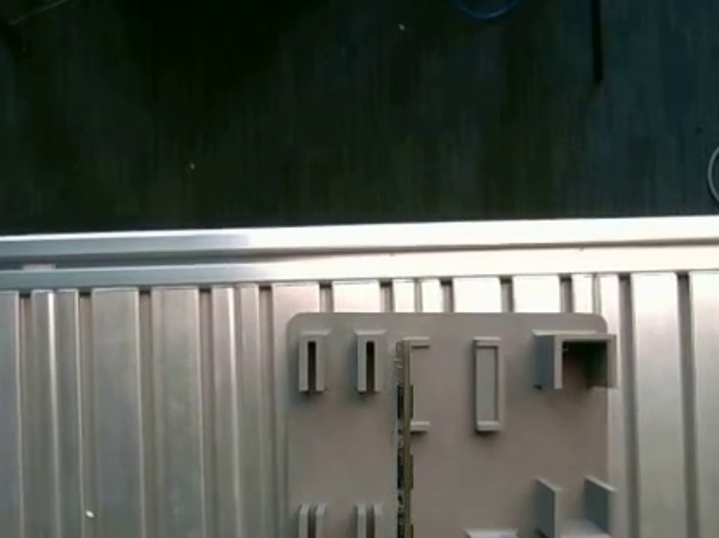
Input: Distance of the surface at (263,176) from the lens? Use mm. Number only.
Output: 1296
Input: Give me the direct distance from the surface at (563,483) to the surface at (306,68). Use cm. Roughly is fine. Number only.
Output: 105
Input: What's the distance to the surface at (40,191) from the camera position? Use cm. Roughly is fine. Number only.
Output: 129
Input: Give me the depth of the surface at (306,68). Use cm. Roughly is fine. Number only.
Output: 132
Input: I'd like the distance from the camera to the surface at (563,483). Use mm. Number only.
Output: 432
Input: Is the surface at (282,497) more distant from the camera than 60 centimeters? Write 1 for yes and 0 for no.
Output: 0
